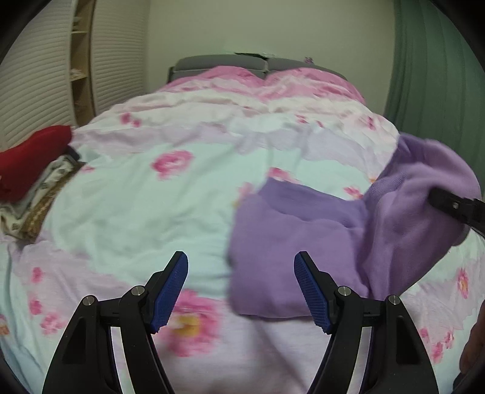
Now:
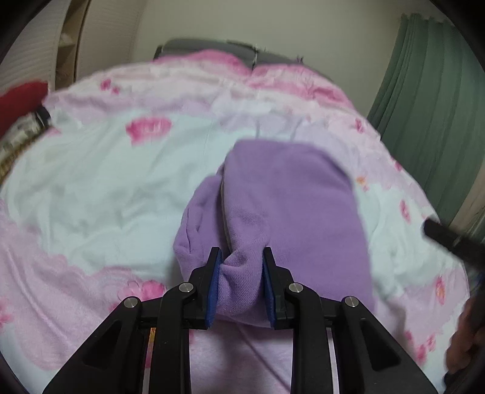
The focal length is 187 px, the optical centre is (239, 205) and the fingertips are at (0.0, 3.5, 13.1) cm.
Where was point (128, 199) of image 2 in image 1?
[162, 226]
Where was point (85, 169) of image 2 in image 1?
[122, 203]
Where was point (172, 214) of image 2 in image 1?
[201, 236]
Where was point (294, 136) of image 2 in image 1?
[308, 146]
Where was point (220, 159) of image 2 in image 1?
[239, 182]
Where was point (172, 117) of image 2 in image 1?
[192, 148]
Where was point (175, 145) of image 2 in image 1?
[198, 175]
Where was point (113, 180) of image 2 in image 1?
[148, 211]
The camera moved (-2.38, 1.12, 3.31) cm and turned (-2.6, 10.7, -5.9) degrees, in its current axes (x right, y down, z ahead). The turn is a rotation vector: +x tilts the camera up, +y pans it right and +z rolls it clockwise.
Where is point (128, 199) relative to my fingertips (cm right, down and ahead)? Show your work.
In image 1: (162, 226)
Lens distortion: too large to triangulate
Estimated depth ≈ 16.9 cm
Right of the camera ≈ -11.5 cm
Down from the camera ≈ -0.7 cm
From the fingertips = (right, down, depth) - fingertips = (-11.5, -0.7, 16.9) - (0.0, 3.5, 13.1) = (-11.5, -4.2, 3.8) cm
Between the fingers? no
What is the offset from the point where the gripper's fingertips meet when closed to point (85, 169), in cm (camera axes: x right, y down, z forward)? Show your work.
In image 1: (122, 203)
Lens distortion: too large to triangulate
Estimated depth ≈ 16.3 cm
Right of the camera ≈ -18.3 cm
Down from the camera ≈ -4.4 cm
From the fingertips = (right, down, depth) - fingertips = (-18.3, -4.4, 16.3) - (0.0, 3.5, 13.1) = (-18.3, -7.9, 3.2) cm
Between the fingers? no
